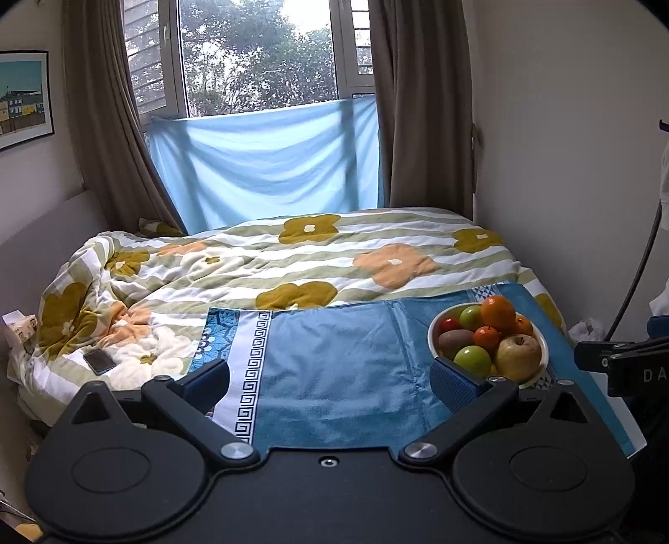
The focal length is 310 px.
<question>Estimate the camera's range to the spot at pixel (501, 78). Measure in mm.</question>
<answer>996 millimeters</answer>
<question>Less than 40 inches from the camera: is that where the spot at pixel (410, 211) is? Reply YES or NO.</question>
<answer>NO</answer>
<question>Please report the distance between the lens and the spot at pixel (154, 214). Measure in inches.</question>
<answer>64.1 inches</answer>
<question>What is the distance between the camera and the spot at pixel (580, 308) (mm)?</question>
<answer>861 millimeters</answer>
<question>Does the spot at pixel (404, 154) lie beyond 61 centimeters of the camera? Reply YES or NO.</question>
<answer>YES</answer>
